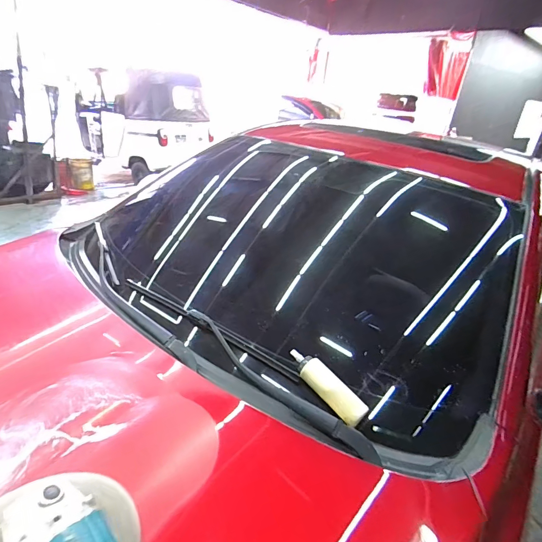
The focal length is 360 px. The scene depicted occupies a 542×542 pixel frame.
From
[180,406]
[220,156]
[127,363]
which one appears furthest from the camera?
[220,156]

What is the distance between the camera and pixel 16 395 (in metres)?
0.700

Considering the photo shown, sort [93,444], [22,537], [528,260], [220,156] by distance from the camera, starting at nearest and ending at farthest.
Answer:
[22,537]
[93,444]
[528,260]
[220,156]

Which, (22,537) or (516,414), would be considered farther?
(516,414)

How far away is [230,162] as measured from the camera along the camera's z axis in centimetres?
282.0

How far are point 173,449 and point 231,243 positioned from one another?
2270 mm

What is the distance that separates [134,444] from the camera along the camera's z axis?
0.652 m

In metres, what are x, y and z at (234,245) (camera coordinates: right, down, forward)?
(-0.287, -0.198, 2.837)

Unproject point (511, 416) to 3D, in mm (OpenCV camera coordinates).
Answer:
(529, 320, 804)

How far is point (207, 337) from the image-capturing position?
89.4 cm

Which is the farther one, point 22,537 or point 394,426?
point 394,426

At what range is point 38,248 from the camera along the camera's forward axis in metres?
1.225

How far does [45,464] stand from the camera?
59.7 cm

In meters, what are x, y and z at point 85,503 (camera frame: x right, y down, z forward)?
(-0.219, 0.273, 0.429)

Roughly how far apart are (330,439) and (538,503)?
1677mm

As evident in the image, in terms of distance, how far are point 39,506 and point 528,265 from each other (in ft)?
3.894

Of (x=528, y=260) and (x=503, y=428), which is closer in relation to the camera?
(x=503, y=428)

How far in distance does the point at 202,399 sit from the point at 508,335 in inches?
29.46

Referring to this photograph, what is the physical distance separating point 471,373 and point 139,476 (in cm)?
73.0

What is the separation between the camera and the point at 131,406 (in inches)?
27.60

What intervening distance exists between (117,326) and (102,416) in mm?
256

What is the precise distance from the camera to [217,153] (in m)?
2.650

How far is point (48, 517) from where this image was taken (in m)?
0.417
